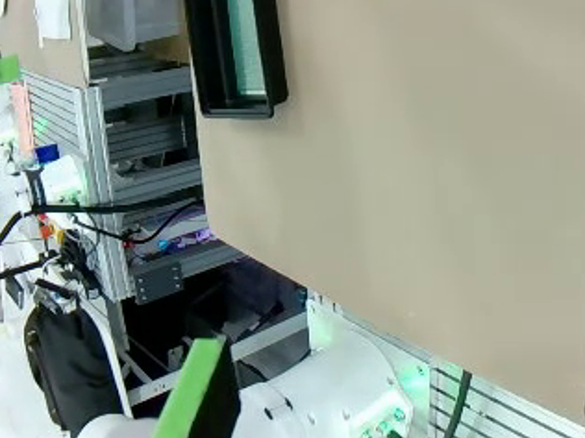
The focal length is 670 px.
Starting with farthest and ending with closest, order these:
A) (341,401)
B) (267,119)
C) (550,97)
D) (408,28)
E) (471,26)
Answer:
(341,401) > (267,119) > (408,28) > (471,26) > (550,97)

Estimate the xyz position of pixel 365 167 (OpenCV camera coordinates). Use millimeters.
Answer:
(62, -44, 557)

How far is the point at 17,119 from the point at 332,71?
2024 millimetres

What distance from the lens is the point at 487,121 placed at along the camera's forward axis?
1.430 feet

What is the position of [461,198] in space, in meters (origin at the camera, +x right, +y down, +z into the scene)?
(0.125, -0.015, 0.477)

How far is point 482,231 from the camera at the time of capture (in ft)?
1.54

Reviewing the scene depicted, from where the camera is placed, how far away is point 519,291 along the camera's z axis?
45.4cm

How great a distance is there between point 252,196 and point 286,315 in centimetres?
180.4

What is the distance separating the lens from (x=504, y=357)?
0.48 metres

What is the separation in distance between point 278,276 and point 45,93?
3.642ft

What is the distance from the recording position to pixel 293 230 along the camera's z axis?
0.68 metres

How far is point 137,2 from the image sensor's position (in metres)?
1.79

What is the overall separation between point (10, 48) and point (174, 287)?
40.35 inches

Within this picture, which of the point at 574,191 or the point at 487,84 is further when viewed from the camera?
the point at 487,84

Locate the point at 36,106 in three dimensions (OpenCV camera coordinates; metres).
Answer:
(-0.846, -0.350, 2.037)

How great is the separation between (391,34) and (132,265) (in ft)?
4.88

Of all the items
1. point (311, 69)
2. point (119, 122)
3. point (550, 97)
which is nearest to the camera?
point (550, 97)

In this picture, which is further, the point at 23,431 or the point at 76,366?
the point at 23,431

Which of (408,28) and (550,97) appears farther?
(408,28)

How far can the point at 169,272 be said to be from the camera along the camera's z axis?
1898mm

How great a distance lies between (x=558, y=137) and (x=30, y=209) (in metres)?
1.56

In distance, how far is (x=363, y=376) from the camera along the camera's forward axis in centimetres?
82.4

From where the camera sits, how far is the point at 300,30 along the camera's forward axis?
0.58 meters
